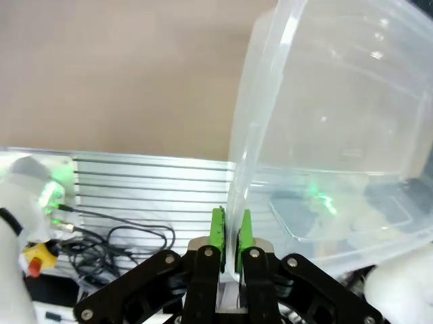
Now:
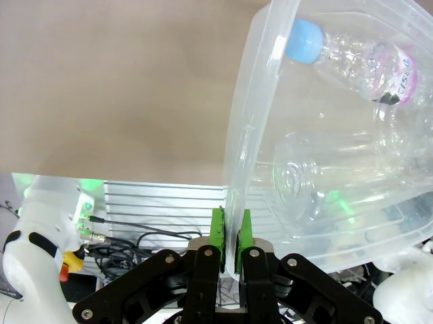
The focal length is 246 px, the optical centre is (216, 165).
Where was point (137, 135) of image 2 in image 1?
[93, 103]
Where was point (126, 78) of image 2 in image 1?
[85, 49]
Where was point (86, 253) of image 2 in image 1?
[60, 250]
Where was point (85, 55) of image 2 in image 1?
[53, 31]
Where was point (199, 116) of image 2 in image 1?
[150, 83]
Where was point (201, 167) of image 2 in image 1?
[154, 137]
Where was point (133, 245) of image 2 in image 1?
[103, 239]
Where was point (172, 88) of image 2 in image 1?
[125, 57]
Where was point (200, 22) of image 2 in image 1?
out of view
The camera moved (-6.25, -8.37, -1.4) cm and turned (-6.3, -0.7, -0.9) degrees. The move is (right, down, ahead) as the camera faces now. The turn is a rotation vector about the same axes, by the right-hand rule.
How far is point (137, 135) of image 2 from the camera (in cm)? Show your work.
Match in image 1: (93, 103)
Lens distortion: too large to triangulate
Estimated depth ≈ 31.1 cm
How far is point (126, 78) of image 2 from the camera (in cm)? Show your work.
Match in image 1: (85, 49)
Lens distortion: too large to triangulate
Estimated depth ≈ 26.9 cm
